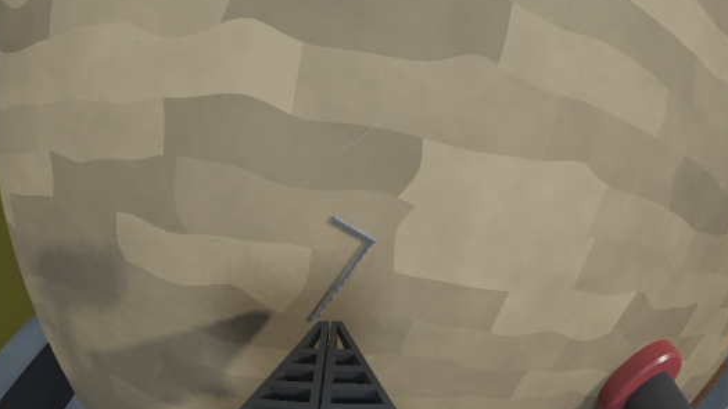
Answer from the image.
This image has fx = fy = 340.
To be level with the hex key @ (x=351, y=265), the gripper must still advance 1.4in.
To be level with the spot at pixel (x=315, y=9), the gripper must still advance 1.6in.
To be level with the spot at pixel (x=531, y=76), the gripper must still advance 1.5in.
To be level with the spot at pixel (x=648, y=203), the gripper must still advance 1.4in.
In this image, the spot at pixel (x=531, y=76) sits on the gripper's right.
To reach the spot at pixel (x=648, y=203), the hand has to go right.
